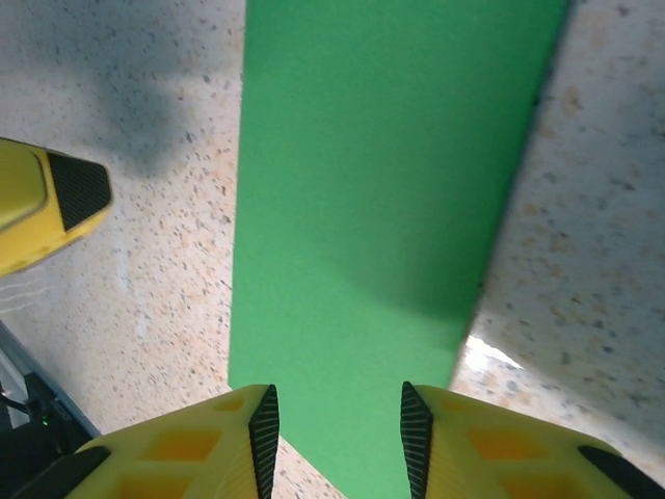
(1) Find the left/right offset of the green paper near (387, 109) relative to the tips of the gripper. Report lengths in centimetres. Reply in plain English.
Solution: The TCP must translate sideways to align with the green paper near (387, 109), by 1.3 centimetres to the right.
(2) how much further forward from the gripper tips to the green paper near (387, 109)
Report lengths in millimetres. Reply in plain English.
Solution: Looking down the gripper's axis, the fingertips are behind the green paper near (387, 109) by 47 millimetres.
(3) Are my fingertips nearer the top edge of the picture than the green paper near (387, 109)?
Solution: No.
